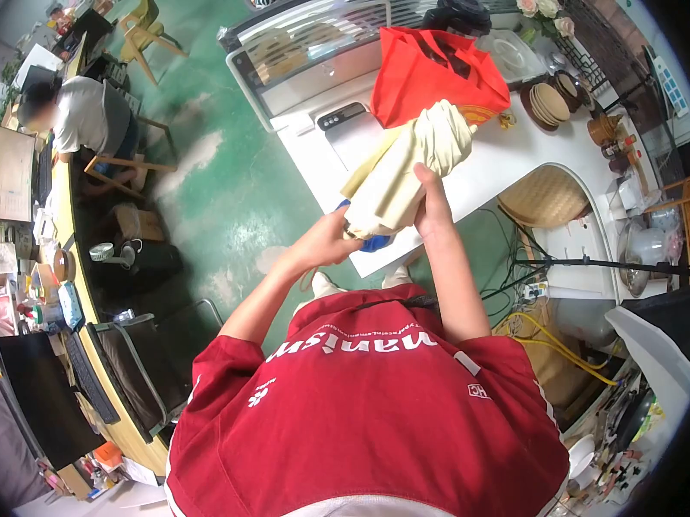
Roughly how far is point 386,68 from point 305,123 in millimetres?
258

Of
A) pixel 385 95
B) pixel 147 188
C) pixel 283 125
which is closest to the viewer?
pixel 385 95

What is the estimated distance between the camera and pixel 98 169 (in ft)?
2.83

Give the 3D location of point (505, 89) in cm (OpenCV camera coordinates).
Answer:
(35.6, -34.6, 40.1)

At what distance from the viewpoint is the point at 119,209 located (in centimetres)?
102.5

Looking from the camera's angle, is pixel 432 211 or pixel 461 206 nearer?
pixel 432 211

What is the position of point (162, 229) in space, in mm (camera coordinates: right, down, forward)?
(-1080, -164, 1297)

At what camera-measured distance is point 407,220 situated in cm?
34.7

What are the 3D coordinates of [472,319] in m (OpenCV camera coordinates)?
(0.185, 0.089, 0.346)

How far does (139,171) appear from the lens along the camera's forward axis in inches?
46.84

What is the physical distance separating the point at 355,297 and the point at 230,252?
3.420ft

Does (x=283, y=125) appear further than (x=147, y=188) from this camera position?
No

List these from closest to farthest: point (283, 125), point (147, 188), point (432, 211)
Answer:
1. point (432, 211)
2. point (283, 125)
3. point (147, 188)

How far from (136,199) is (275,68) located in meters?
1.28

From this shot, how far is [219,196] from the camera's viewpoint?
1.30 m

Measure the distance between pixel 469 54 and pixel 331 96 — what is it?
39.1 cm

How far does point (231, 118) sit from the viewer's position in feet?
4.29

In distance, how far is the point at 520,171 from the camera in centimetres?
59.9

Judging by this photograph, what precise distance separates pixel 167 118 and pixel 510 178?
1.94 meters

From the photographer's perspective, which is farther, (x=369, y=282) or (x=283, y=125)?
(x=369, y=282)

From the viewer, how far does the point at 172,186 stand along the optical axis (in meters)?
1.31

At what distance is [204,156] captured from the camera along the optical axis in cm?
129.5

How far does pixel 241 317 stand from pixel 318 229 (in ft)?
0.54
